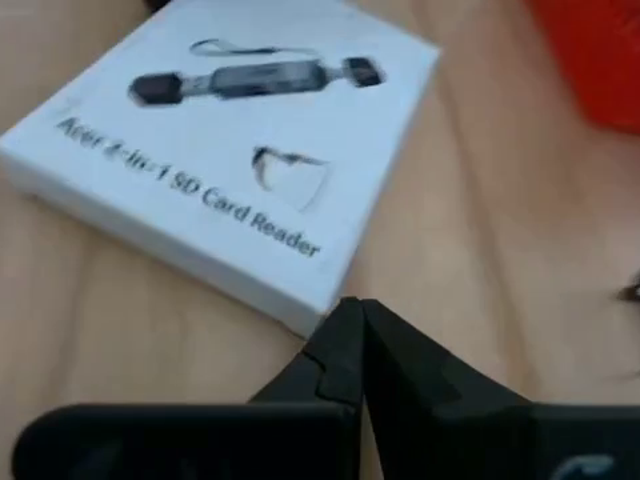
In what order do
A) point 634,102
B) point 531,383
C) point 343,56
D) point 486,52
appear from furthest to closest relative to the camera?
point 486,52 → point 634,102 → point 343,56 → point 531,383

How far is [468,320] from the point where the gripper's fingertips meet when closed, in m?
0.039

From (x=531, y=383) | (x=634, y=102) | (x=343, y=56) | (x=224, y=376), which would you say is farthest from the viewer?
(x=634, y=102)

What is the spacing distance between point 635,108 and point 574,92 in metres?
0.032

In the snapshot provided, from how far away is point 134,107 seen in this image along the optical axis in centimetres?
11.2

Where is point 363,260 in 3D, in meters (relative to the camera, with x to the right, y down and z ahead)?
(0.013, 0.006, 0.125)

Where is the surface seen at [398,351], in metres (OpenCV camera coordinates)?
(0.013, 0.019, 0.074)

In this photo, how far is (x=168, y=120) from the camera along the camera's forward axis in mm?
112

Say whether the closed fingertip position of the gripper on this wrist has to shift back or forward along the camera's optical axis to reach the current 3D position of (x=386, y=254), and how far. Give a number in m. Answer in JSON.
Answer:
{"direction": "forward", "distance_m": 0.020}

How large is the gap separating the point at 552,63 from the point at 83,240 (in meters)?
0.222

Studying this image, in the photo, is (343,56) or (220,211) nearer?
(220,211)

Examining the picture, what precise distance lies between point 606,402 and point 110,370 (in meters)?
0.136

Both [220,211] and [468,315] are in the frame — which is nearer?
[220,211]

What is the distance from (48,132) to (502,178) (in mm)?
146

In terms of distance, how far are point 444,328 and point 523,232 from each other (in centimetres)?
5.3

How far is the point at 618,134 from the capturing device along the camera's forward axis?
0.650 ft

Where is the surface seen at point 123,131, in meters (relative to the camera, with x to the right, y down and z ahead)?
(-0.049, -0.027, 0.107)

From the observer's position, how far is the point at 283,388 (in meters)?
0.061

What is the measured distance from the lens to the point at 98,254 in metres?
0.103

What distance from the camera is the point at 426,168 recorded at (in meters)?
0.152

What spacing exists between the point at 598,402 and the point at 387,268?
73 mm

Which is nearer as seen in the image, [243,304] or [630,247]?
[243,304]

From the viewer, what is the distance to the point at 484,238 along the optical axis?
0.473ft

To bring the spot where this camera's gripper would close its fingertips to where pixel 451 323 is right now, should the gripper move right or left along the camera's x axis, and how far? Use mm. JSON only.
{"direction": "right", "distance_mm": 28}

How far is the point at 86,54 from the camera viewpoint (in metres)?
0.132

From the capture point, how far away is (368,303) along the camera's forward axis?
0.100 metres

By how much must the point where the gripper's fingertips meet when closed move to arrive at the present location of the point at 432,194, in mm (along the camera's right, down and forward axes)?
(29, -35, 38)
